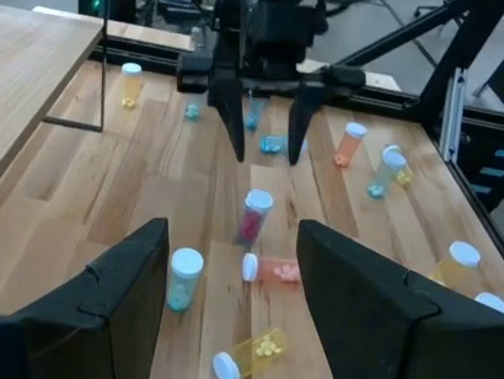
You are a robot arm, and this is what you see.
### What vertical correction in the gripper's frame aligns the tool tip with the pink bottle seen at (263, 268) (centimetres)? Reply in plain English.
In the tool frame, the vertical correction needed to align with the pink bottle seen at (263, 268) is 18.0 cm down.

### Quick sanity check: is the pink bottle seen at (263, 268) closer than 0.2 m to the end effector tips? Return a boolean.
false

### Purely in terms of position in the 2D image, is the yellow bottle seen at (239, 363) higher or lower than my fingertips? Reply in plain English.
The yellow bottle seen at (239, 363) is lower in the 2D image.

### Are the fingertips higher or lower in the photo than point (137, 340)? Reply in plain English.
The fingertips are higher in the photo.

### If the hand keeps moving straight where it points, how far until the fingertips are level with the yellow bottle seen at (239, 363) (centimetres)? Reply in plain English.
Only counting the approach direction, the yellow bottle seen at (239, 363) is forward of the fingertip plane by 16.0 cm.

